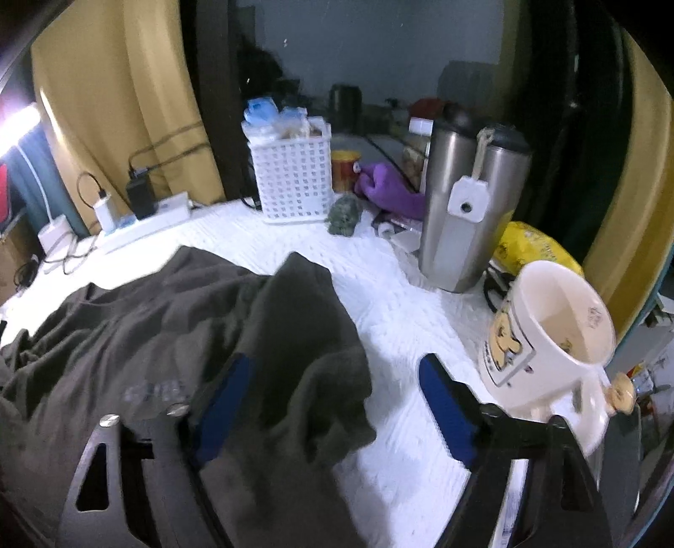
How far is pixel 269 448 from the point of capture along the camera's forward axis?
134 mm

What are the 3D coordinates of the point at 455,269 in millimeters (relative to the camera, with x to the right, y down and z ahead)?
(101, -16, 201)

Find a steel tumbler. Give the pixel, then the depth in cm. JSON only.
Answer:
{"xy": [472, 211], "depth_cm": 15.6}

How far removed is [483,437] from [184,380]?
0.191 metres

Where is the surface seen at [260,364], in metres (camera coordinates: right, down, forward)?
(-0.049, 0.050, 0.162)

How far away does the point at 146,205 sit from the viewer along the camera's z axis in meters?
0.318

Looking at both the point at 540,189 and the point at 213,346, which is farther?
the point at 540,189

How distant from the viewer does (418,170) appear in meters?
0.300

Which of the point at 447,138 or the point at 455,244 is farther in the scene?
the point at 455,244

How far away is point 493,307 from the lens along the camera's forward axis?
22.4cm

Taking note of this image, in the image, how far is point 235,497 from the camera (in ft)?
0.368

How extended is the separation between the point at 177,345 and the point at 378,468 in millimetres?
183

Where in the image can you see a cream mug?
(547, 329)

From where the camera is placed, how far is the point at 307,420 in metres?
0.144

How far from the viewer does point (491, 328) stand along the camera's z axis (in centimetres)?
17.5

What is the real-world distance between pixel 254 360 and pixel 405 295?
15.1cm

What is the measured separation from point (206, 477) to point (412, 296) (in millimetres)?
228

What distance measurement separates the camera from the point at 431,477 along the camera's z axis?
0.131 m

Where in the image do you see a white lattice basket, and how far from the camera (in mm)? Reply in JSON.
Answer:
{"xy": [292, 179], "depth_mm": 287}

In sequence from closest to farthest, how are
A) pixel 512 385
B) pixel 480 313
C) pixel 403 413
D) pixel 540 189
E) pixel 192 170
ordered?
pixel 512 385, pixel 403 413, pixel 480 313, pixel 192 170, pixel 540 189
